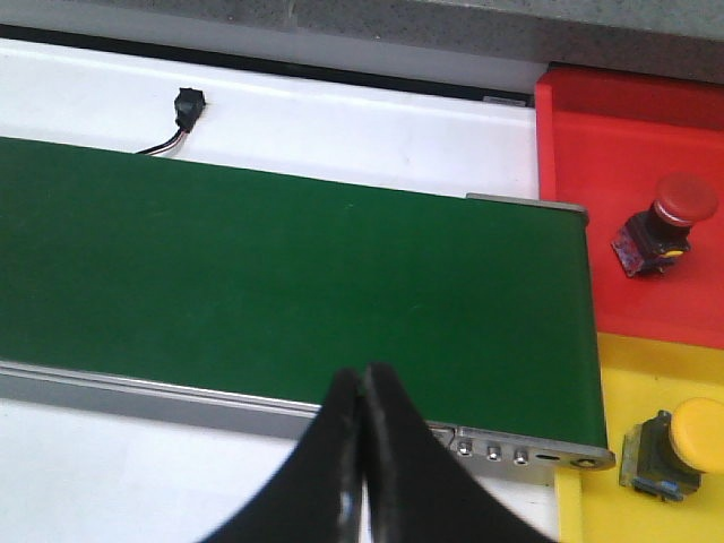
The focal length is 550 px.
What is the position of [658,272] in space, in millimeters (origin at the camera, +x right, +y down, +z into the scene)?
(210, 9, 401)

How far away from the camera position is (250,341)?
296mm

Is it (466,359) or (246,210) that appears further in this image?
(246,210)

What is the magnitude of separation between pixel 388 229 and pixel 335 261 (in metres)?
0.04

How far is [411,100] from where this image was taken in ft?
1.64

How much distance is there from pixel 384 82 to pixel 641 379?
1.069 feet

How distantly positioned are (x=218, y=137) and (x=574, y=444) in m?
0.35

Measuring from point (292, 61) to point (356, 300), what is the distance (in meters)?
0.29

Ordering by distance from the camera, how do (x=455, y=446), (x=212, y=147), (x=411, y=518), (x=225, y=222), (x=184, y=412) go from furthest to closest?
(x=212, y=147) > (x=225, y=222) > (x=184, y=412) > (x=455, y=446) > (x=411, y=518)

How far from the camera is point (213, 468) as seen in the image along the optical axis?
32.7 cm

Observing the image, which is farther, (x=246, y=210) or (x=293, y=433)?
(x=246, y=210)

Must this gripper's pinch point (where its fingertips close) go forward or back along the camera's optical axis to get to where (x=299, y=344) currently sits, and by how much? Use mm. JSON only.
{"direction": "forward", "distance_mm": 179}

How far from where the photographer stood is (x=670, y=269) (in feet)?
1.33

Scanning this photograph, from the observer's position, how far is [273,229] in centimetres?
33.5

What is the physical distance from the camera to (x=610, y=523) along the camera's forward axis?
314 mm

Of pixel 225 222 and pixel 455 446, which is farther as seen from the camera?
pixel 225 222

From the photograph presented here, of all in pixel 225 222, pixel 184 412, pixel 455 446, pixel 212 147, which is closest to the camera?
pixel 455 446

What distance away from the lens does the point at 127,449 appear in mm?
331

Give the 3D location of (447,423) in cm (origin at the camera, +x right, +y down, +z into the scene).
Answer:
(4.0, 8.1, 27.6)

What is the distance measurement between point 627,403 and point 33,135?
19.24 inches

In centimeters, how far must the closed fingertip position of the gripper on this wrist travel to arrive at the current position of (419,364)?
17.8

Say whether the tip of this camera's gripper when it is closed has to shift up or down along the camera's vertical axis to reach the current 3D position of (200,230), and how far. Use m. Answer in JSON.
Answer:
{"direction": "up", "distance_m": 0.050}

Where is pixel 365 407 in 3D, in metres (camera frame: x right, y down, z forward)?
(0.000, 0.025, 0.095)

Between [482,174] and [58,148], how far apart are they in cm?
30.9

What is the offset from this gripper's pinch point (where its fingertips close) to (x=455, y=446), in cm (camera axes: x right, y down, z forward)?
(4.4, 6.2, 16.3)

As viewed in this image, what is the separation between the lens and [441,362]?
293 mm

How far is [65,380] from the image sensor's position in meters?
0.29
